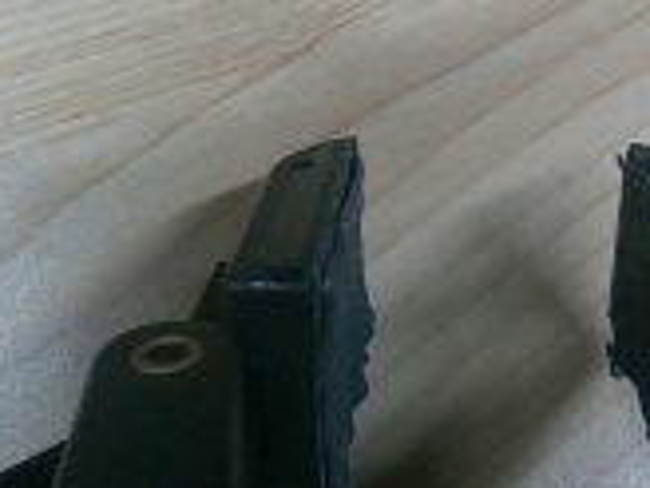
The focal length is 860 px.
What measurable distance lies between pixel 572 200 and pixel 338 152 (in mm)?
43

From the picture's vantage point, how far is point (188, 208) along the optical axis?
0.377 feet

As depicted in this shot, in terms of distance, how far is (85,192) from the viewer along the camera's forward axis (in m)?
0.115

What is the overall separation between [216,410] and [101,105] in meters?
0.066

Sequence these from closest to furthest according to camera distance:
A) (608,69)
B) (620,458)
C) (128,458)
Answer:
(128,458), (620,458), (608,69)

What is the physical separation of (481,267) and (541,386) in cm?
1.7

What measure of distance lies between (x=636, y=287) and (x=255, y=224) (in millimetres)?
41

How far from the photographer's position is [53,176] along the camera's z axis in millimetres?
115

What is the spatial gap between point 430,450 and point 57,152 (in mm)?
61

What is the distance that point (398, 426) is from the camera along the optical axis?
106mm

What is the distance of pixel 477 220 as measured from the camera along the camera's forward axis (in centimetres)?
11.7

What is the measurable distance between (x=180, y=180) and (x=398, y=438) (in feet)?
0.144

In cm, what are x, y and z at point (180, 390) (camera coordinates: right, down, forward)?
(-1.1, 1.1, 6.8)

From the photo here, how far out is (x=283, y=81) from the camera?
12.3cm

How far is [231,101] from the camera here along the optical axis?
0.398 feet

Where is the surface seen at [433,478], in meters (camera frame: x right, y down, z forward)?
(0.013, 0.028, 0.104)

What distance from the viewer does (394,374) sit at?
0.356ft

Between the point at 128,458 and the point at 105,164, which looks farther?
the point at 105,164

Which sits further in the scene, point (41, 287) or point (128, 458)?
point (41, 287)

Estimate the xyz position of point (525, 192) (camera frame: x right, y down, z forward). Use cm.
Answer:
(2.8, -0.7, 11.9)

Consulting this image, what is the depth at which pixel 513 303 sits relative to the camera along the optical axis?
11.3 cm

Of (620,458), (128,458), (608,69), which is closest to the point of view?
(128,458)
